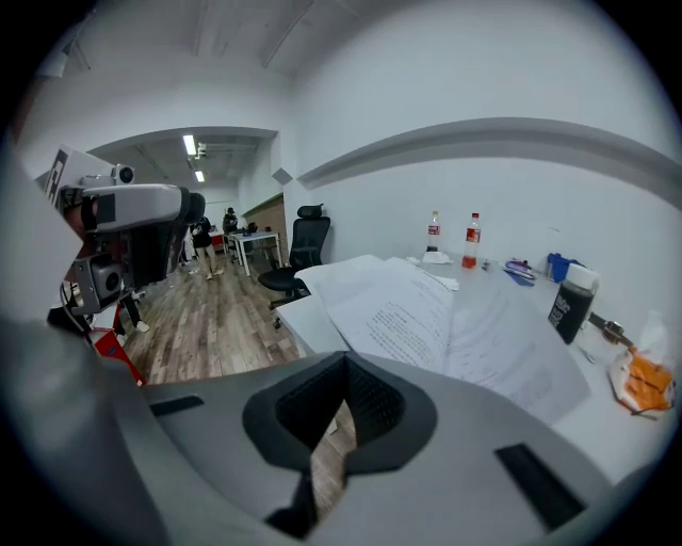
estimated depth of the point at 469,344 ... 9 inches
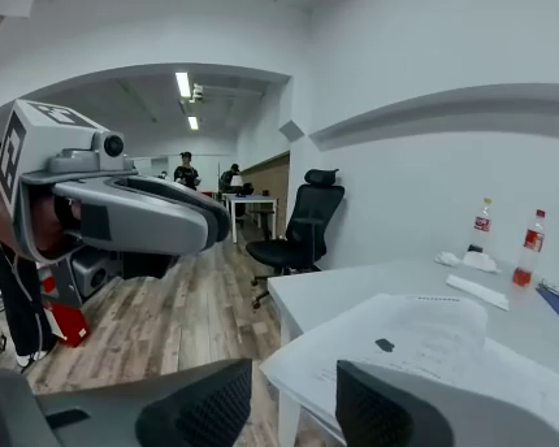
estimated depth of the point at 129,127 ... 196 inches
